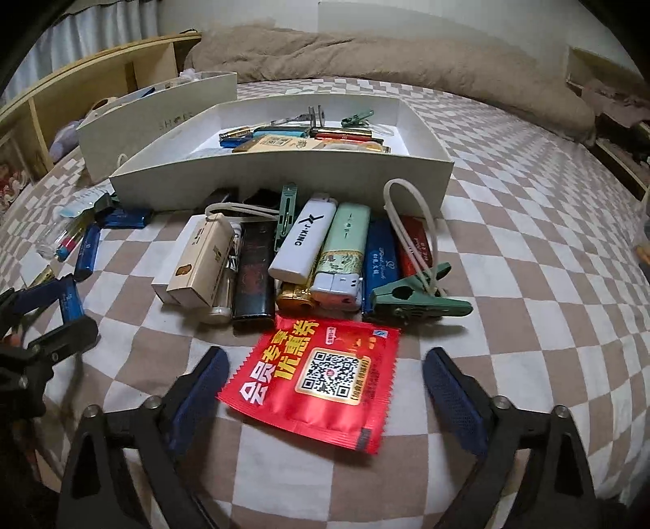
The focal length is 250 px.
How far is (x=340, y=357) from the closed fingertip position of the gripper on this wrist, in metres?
0.028

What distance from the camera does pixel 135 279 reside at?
0.460ft

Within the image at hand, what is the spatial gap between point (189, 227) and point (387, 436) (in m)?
0.163

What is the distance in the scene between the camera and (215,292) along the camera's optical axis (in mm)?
123

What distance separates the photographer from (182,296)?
0.109 meters

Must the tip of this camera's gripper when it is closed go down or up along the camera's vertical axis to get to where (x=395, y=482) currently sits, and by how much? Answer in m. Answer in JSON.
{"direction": "down", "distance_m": 0.045}

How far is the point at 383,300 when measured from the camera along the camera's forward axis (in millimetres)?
113

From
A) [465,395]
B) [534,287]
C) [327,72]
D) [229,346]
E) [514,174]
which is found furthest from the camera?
[327,72]

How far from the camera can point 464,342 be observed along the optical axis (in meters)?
0.114

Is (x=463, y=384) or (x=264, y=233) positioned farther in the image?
(x=264, y=233)

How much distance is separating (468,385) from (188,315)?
13.9 centimetres

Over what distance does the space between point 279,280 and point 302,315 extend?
2.2 centimetres

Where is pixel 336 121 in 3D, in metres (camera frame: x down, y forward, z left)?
(-0.255, 0.346, -0.014)

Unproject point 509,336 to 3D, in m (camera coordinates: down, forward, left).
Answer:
(0.032, 0.113, -0.103)

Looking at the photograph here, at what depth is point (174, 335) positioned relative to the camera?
0.115 metres

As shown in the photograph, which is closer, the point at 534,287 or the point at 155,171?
the point at 534,287

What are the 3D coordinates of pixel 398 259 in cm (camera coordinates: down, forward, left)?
(-1.2, 14.6, -4.2)

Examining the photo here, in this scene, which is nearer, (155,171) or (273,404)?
(273,404)

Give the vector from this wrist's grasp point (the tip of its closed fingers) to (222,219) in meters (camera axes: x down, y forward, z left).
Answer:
(-0.071, 0.004, 0.062)

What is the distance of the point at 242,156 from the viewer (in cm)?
15.0

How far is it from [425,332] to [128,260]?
216mm

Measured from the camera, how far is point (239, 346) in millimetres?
114

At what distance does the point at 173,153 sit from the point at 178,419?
333 mm

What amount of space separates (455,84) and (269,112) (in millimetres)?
778

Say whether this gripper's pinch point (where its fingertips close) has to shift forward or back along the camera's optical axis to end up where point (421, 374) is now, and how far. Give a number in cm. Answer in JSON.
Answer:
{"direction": "back", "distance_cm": 2.5}

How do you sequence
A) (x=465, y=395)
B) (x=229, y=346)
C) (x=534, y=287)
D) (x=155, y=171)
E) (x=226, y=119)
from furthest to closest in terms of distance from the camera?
1. (x=226, y=119)
2. (x=155, y=171)
3. (x=534, y=287)
4. (x=229, y=346)
5. (x=465, y=395)

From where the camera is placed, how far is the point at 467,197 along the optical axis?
0.667ft
